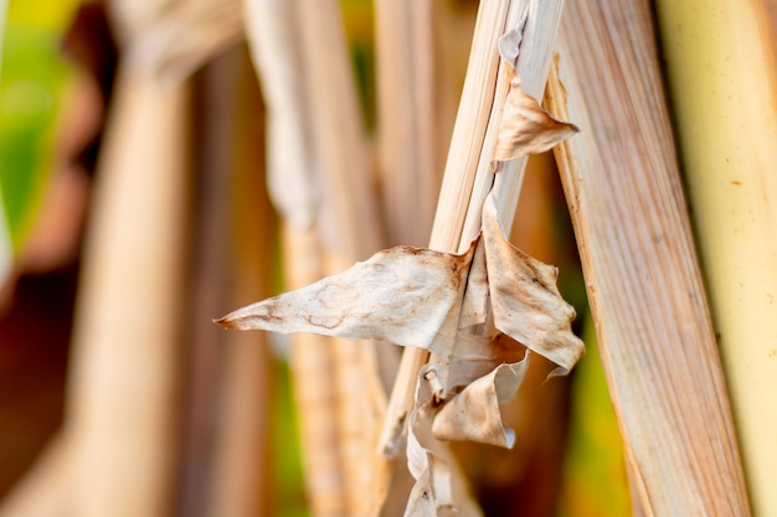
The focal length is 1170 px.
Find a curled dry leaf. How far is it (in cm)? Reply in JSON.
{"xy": [435, 304], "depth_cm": 47.9}
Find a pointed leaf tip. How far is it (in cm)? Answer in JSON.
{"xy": [528, 127], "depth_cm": 45.0}
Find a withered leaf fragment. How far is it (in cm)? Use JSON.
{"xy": [372, 300], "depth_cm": 46.7}
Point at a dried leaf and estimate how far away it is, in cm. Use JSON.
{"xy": [482, 408], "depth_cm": 47.9}
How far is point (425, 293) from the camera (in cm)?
47.5
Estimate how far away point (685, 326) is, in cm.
51.3
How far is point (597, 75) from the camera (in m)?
0.513
